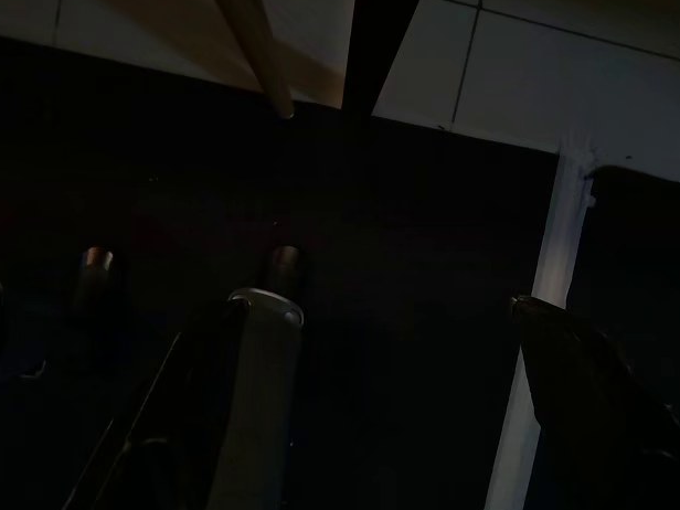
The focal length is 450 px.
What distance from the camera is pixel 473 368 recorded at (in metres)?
0.695

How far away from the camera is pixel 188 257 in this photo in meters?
0.659

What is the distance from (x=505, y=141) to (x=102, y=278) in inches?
24.85

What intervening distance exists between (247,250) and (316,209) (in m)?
0.118

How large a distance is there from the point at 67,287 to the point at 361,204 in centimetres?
44.7

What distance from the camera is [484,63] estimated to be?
2.173 ft

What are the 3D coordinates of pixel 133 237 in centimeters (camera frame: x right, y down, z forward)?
(-30.3, -2.5, 65.4)

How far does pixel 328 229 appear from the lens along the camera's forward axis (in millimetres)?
663

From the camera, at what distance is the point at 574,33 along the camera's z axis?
26.26 inches

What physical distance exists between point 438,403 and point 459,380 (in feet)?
0.160

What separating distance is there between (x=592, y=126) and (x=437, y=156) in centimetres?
24.6

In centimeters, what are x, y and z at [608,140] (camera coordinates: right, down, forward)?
(41.4, -17.6, 67.9)

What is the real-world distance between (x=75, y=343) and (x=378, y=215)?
48.4 centimetres

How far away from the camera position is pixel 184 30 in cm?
63.4

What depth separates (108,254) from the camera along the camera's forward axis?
2.124 ft

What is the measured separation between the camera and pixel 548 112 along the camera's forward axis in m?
0.671

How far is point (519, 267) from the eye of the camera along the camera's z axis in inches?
27.01

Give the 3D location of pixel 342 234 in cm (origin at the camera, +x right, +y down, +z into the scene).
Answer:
(0.4, -3.1, 66.5)
